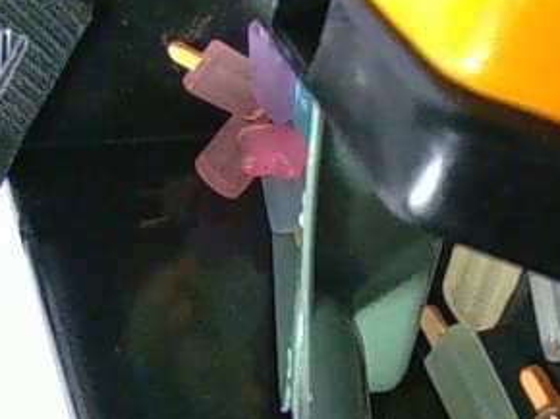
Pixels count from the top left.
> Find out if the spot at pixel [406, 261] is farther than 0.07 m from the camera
Yes.
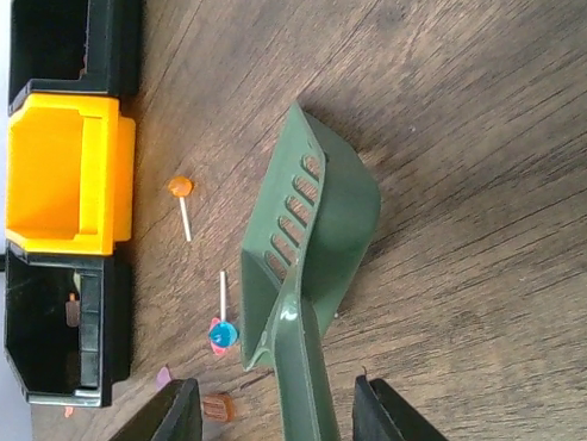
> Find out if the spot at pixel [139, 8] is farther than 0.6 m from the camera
No.
